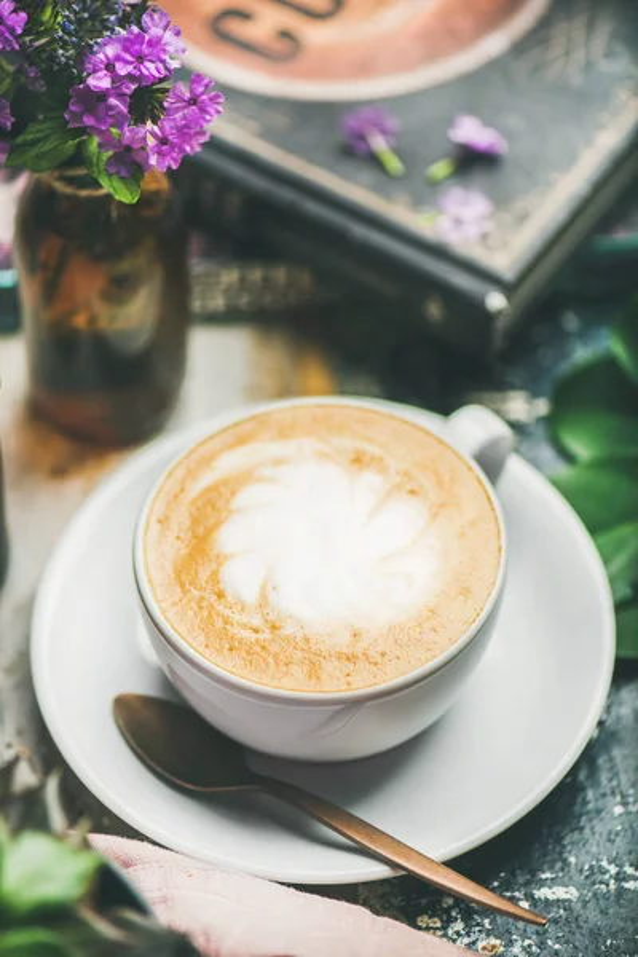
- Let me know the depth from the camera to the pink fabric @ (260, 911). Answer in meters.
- Maybe 0.436 meters.
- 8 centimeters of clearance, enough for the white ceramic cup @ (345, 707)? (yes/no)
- no
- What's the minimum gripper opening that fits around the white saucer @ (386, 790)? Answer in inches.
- Close to 6.1 inches.
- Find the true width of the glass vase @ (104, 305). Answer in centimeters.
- It measures about 5.0 centimeters.
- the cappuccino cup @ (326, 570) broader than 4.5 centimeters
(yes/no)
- yes
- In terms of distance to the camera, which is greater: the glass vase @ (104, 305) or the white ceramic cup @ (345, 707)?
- Farther: the glass vase
